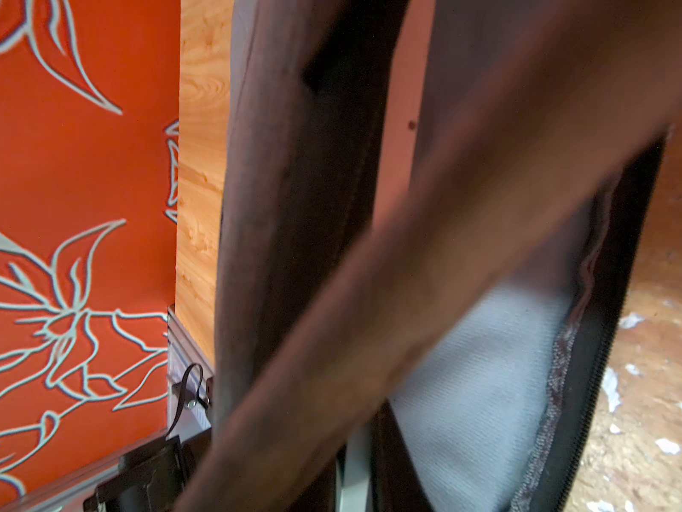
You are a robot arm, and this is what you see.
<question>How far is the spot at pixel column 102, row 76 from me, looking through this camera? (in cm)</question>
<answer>That's 45.3 cm.</answer>
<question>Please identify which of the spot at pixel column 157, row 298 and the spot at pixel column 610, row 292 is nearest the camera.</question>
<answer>Going with the spot at pixel column 610, row 292.</answer>
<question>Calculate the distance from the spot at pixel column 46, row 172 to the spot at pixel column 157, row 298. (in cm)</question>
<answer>About 25.1 cm.</answer>
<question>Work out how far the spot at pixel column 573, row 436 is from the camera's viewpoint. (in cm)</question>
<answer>Maybe 13.8 cm.</answer>
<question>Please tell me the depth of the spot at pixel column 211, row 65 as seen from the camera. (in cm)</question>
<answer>Roughly 39.2 cm from the viewpoint.</answer>
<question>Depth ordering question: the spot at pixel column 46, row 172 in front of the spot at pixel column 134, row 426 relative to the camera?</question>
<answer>Yes</answer>
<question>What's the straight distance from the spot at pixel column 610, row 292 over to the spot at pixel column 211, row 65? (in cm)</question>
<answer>About 47.3 cm.</answer>
